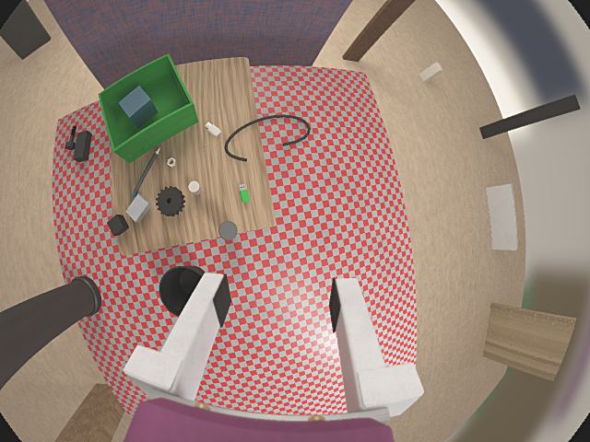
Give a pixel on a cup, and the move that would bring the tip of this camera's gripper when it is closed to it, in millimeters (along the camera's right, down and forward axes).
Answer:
[179,286], offset (-213, 84, 240)

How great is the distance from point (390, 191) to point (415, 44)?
7.820 feet

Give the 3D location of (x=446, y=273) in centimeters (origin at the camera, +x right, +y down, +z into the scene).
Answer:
(124.2, 42.6, 145.8)

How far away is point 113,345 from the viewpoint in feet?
1.041

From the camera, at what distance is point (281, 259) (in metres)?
0.438

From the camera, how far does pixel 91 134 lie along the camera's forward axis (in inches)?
12.54

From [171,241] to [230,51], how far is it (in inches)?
28.35

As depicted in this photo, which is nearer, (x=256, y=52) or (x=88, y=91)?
(x=256, y=52)

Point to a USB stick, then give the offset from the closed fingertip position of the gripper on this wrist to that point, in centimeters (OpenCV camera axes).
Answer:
(213, 129), offset (-15.7, -23.0, 27.0)

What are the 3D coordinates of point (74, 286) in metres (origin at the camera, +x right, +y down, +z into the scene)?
(-0.431, 0.129, 0.256)

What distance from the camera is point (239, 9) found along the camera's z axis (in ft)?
1.412

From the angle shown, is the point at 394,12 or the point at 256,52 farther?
the point at 394,12

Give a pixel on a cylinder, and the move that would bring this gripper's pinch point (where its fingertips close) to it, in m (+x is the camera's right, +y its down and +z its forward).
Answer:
(228, 230), offset (-0.094, -0.028, 0.200)

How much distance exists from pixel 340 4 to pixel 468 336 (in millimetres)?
2881

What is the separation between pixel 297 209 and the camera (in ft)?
1.481

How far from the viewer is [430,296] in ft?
4.570

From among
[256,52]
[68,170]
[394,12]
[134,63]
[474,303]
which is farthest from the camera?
[474,303]

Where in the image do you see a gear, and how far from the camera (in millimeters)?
(166,201), 356 millimeters

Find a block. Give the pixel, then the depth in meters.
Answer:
(138,208), 0.339 meters

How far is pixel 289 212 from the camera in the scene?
0.446 meters

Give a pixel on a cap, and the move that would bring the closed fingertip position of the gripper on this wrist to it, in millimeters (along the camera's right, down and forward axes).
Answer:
(194, 188), offset (-171, -102, 236)

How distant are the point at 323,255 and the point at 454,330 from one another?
6.676 ft

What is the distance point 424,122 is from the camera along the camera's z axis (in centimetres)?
145.9
